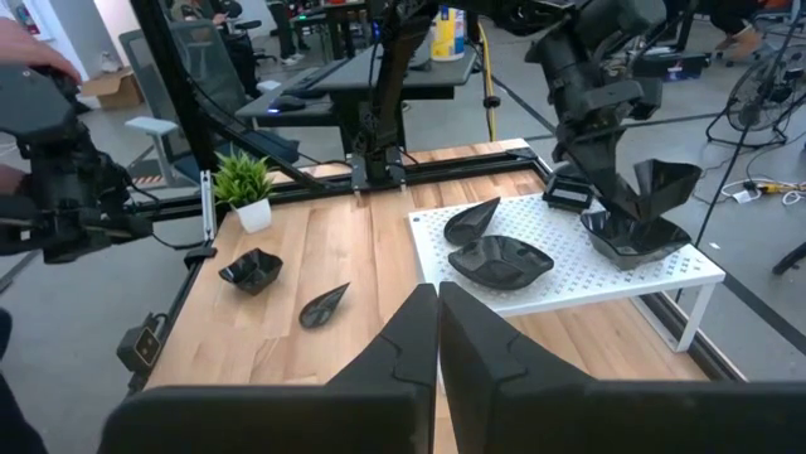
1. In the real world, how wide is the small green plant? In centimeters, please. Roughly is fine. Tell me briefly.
Just about 10 centimetres.
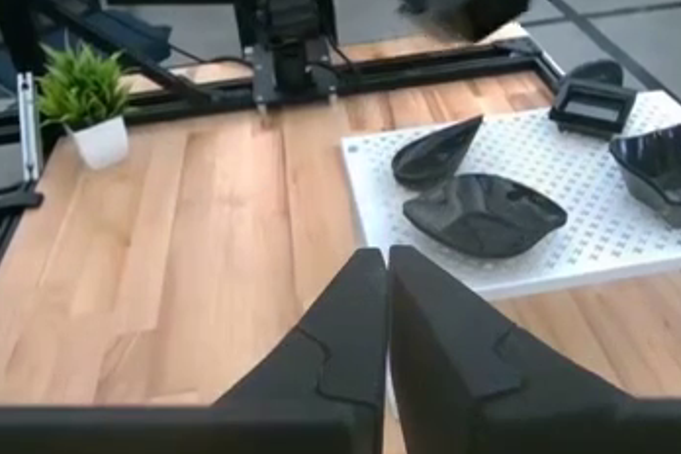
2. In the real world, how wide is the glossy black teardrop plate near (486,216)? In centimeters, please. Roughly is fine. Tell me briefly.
Just about 9 centimetres.
